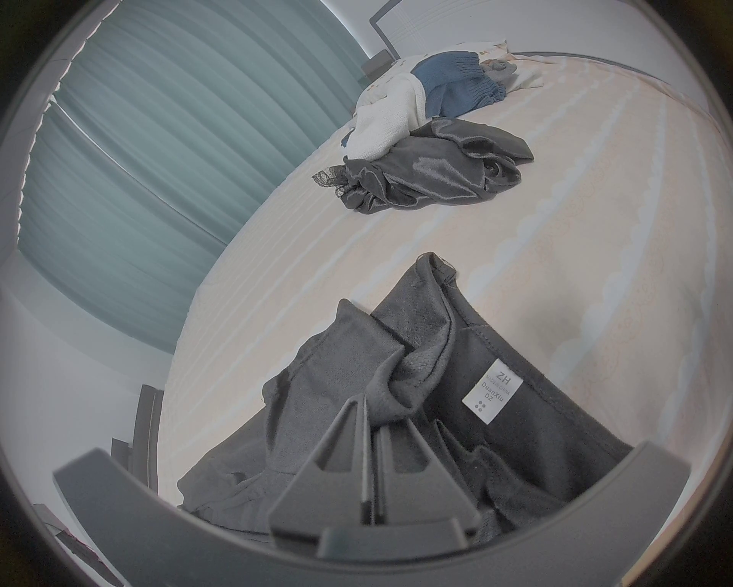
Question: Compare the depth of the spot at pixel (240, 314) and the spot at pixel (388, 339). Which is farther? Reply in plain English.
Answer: Comparing the spot at pixel (240, 314) with the spot at pixel (388, 339), the object at greater depth is the spot at pixel (240, 314).

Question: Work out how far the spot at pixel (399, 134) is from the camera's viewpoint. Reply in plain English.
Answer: The camera is separated from the spot at pixel (399, 134) by 218 millimeters.

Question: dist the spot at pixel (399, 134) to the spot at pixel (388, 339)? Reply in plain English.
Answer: The spot at pixel (399, 134) and the spot at pixel (388, 339) sit about 259 millimeters from each other.

